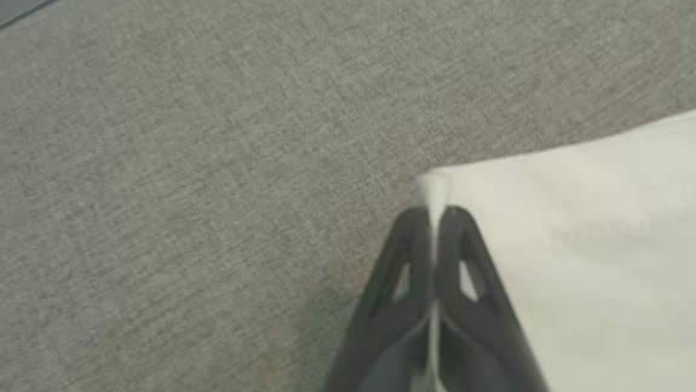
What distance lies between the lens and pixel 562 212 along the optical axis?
13.1cm

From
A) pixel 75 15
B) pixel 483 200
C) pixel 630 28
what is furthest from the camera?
pixel 75 15

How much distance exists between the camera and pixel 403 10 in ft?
0.538

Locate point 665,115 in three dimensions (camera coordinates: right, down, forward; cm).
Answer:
(8.1, -2.1, 14.3)

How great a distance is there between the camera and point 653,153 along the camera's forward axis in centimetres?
13.4

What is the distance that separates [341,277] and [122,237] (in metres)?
0.054

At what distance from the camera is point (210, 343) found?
5.37 inches

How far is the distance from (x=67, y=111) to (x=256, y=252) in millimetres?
68

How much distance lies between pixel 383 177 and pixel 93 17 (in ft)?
0.326

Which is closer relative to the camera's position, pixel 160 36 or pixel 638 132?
pixel 638 132

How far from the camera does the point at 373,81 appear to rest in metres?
0.156

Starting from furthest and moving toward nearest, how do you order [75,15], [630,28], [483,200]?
[75,15]
[630,28]
[483,200]

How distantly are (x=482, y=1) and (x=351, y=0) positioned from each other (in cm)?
3.7

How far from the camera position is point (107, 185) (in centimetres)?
15.4

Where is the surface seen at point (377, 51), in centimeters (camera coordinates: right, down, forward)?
(0.8, -3.9, 16.0)

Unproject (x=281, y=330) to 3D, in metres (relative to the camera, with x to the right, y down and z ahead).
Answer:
(-0.014, 0.030, 0.136)

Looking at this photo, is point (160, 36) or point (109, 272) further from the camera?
point (160, 36)

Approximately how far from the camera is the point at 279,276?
14.0 centimetres

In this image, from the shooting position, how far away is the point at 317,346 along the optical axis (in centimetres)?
13.3

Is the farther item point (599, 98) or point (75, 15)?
point (75, 15)

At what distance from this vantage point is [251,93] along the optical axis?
0.159 metres

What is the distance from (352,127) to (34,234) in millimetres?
82

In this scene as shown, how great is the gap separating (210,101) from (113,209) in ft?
0.119
